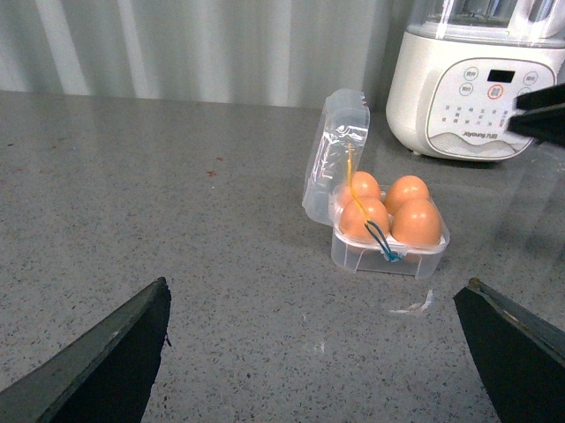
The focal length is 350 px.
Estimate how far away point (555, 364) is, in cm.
7.0
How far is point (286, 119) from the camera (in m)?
0.694
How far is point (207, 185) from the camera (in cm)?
44.1
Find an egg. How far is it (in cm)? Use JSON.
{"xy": [417, 222], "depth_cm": 29.2}
